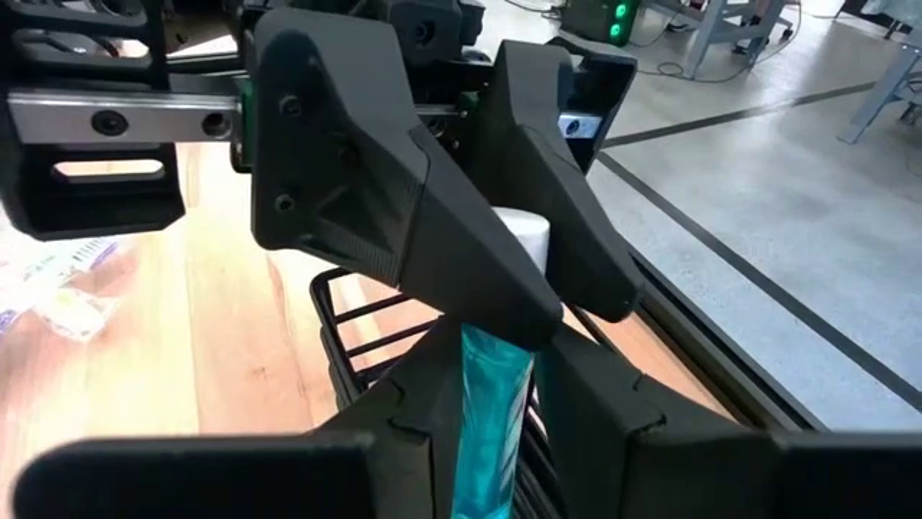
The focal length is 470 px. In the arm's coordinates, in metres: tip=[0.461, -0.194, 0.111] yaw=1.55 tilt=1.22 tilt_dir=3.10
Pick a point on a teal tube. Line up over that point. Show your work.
Teal tube: at (497, 361)
Going straight down, the gripper lands at: (503, 334)
Offset right in the picture ≈ -0.002 m
Offset up in the picture ≈ -0.010 m
Picture right, in the arm's axes = (cos(yaw), sin(yaw)) = (cos(1.55), sin(1.55)) = (0.021, 1.000)
Picture up, in the arm's axes = (-sin(yaw), cos(yaw)) = (-1.000, 0.021)
Move = offset right × picture right + offset up × picture up = -0.002 × (0.021, 1.000) + (-0.010) × (-1.000, 0.021) = (0.010, -0.002) m
Target = tip + move = (0.461, -0.194) + (0.010, -0.002) = (0.471, -0.196) m
Distance to move = √(0.010² + (-0.002)²) = 0.010 m
Lined up before moving (within 0.02 m)? 0.010 < 0.02, so yes
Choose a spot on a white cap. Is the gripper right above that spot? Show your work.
White cap: at (526, 224)
Going straight down, the gripper lands at: (503, 334)
Offset right in the picture ≈ 0.003 m
Offset up in the picture ≈ 0.011 m
Picture right, in the arm's axes = (cos(yaw), sin(yaw)) = (cos(1.55), sin(1.55)) = (0.021, 1.000)
Picture up, in the arm's axes = (-sin(yaw), cos(yaw)) = (-1.000, 0.021)
Move = offset right × picture right + offset up × picture up = 0.003 × (0.021, 1.000) + 0.011 × (-1.000, 0.021) = (-0.011, 0.003) m
Target = tip + move = (0.461, -0.194) + (-0.011, 0.003) = (0.450, -0.191) m
Distance to move = √((-0.011)² + 0.003²) = 0.011 m
Lined up (within 0.02 m)? 0.011 < 0.02, so yes
